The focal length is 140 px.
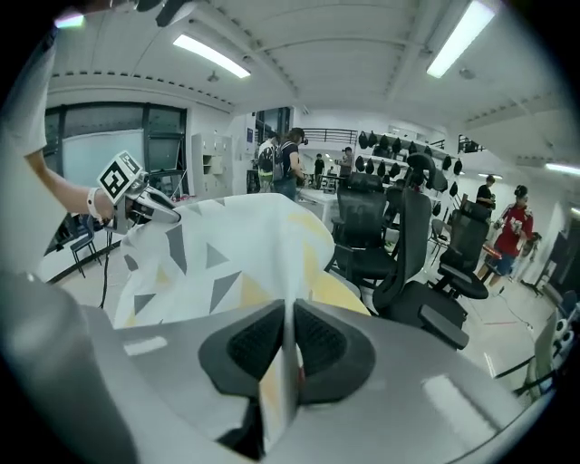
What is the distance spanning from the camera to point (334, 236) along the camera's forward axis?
103.1 centimetres

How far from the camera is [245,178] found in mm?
3770

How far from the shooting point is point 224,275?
155 mm

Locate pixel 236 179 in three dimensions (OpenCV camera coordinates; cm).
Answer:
(-149.5, -143.7, 348.7)

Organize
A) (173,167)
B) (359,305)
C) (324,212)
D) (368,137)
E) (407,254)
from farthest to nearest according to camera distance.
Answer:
(173,167) → (368,137) → (324,212) → (407,254) → (359,305)

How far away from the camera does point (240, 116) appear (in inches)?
129.90

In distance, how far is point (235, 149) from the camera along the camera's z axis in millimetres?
3531

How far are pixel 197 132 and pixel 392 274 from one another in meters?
4.074

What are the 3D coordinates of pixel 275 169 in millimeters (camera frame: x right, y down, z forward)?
(-187, -766, 1568)

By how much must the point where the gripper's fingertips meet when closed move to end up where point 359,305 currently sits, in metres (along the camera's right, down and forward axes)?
(0.180, 0.136, 0.198)

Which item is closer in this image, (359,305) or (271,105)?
(359,305)

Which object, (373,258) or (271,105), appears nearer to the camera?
(373,258)

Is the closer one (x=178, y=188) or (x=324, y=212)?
(x=324, y=212)

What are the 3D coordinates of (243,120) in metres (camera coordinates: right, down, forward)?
(-1.501, -3.506, 3.448)

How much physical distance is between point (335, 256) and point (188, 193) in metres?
3.590

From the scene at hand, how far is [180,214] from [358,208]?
4.408 ft

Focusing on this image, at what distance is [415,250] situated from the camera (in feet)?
1.785

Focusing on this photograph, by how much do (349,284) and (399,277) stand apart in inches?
11.72

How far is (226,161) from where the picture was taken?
2927 mm

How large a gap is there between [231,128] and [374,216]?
4.277 metres

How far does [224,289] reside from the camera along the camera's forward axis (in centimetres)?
15.1

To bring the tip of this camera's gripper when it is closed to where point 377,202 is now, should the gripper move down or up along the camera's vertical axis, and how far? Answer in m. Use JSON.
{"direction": "up", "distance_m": 0.346}

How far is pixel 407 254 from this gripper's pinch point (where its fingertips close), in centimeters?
64.1

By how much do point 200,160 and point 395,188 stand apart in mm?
3562

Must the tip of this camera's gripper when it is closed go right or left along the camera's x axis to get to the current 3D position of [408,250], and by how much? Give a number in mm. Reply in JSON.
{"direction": "right", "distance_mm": 518}

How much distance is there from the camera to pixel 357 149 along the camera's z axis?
6.362 feet

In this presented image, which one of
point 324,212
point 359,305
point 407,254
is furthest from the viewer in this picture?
point 324,212
